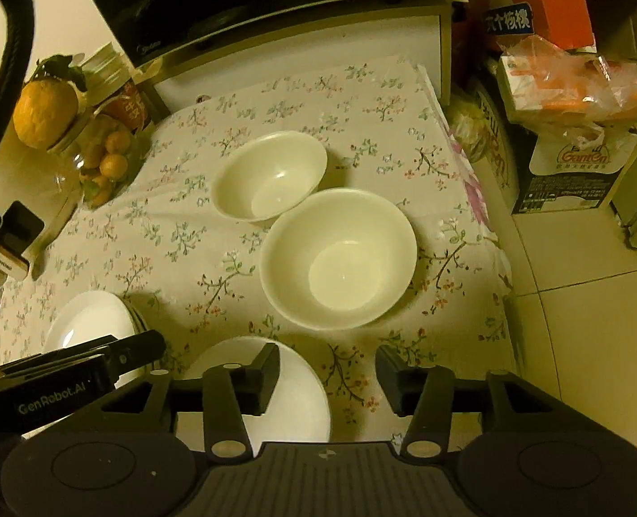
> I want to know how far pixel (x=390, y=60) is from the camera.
40.0 centimetres, roughly.
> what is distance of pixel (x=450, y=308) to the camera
23.1 centimetres or so.
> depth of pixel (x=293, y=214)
25.9 centimetres from the camera.
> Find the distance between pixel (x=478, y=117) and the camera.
Estimated at 59.4 centimetres.
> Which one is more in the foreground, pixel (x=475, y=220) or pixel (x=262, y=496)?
That would be pixel (x=262, y=496).
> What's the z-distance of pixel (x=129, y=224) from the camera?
About 36.2 centimetres.
